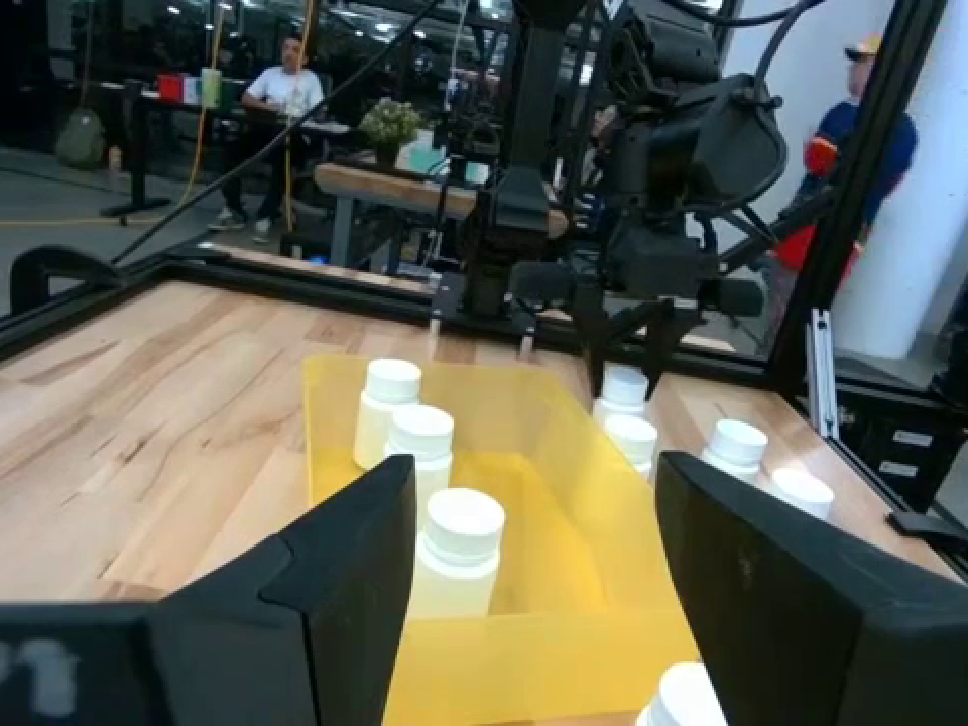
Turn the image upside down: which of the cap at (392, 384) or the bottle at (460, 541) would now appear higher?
the bottle
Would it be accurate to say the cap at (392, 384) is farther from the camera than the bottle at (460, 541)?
yes
